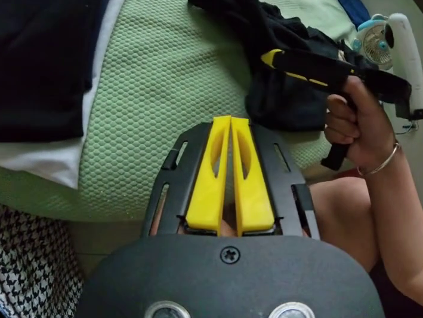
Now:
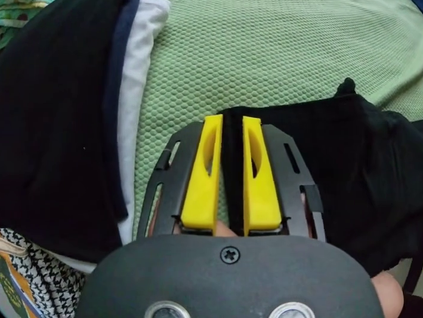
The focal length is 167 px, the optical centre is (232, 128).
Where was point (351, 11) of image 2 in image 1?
out of view
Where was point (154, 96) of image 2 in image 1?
[131, 5]
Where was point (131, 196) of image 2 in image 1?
[97, 71]
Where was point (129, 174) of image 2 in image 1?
[101, 50]
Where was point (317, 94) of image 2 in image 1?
hidden
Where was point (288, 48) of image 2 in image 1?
hidden
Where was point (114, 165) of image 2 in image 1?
[95, 36]
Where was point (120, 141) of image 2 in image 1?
[103, 22]
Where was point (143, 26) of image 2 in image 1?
out of view
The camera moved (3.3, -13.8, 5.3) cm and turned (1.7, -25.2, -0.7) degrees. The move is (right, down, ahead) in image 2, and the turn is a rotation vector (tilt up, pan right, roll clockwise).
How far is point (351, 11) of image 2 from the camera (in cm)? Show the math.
Match in image 1: out of view, so can't triangulate
Depth ≈ 26.7 cm
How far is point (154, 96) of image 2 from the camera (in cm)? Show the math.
Match in image 1: (131, 5)
Lens distortion: too large to triangulate
Depth ≈ 17.5 cm
